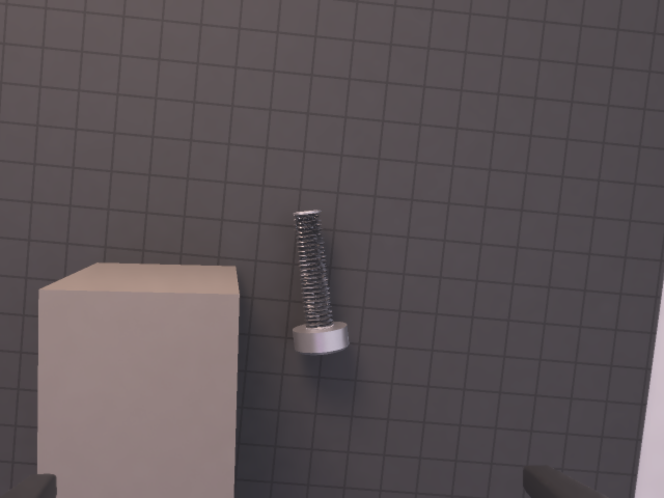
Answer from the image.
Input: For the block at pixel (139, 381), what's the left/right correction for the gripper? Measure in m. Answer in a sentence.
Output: To be in line with the block at pixel (139, 381), the fingertips should slide 0.042 meters left.
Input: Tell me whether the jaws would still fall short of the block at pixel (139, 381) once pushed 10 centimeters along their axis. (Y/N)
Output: N
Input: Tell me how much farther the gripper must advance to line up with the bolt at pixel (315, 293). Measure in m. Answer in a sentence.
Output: Moving straight along its axis, the tool tip reaches the level of the bolt at pixel (315, 293) after 0.126 meters.
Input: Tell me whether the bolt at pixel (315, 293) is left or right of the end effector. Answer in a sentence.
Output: For alignment with the bolt at pixel (315, 293), the direction of travel is right.
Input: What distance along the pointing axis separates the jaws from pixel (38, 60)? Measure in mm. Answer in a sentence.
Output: Counting only the direction the gripper points, pixel (38, 60) is ahead of the jaw tips by 140 millimeters.
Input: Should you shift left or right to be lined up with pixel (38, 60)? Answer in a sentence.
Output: To grasp pixel (38, 60), the jaws have to slide left.
